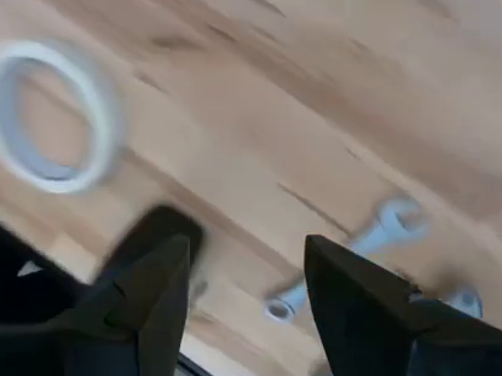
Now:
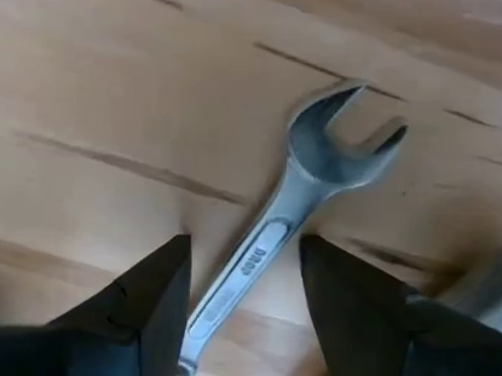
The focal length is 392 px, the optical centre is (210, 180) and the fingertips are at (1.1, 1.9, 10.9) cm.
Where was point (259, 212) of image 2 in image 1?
[353, 238]
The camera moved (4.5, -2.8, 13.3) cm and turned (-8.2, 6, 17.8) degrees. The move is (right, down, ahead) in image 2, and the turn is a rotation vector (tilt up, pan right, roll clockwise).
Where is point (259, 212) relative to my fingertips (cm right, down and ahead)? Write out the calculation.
Same point in image 1: (353, 238)
Lens distortion: small
Without the rotation = (353, 238) rotated by (8.2, -6, -17.8) degrees = (310, 143)
Shift in y = 143 - 212 = -69 px
Pixels from centre = 143 - 180 = -37 px
Depth = (focal length * move down - pixels from centre * move ahead) / shift = (392 * (-2.8) - (-37) * 13.3) / (-69) = (-1097.6 - (-492.1)) / (-69) = -605.5 / (-69) = 8.8 cm
Right of the camera = (x - centre x) * depth / focal length = (259 - 210) * 8.8 / 392 = 1.1 cm
Down from the camera = (y - centre y) * depth / focal length = (212 - 180) * 8.8 / 392 = 0.7 cm
From the fingertips = (right, down, depth) - fingertips = (1.1, 0.7, 8.8) - (1.1, 1.9, 10.9) = (0.0, -1.2, -2.1) cm
If I closed now, would that point be between the fingertips? maybe
